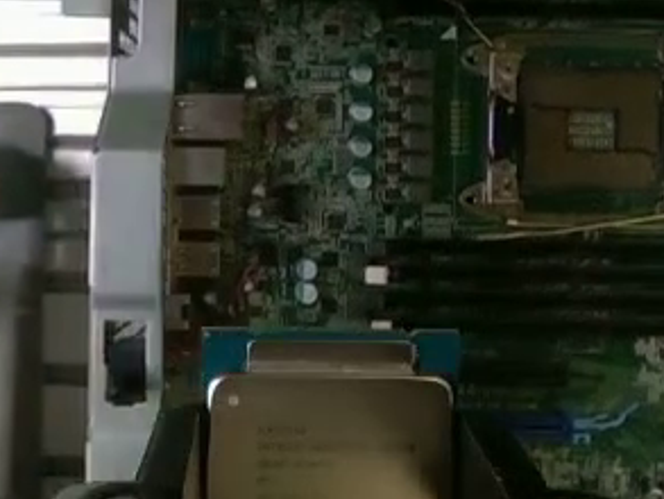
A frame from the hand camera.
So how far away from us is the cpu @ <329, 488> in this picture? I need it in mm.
approx. 138 mm
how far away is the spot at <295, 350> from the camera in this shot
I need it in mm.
approx. 144 mm
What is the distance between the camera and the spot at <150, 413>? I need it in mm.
approx. 209 mm
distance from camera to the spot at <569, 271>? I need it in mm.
approx. 364 mm
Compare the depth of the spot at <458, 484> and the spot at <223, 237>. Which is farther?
the spot at <223, 237>
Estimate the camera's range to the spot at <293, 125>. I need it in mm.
approx. 350 mm
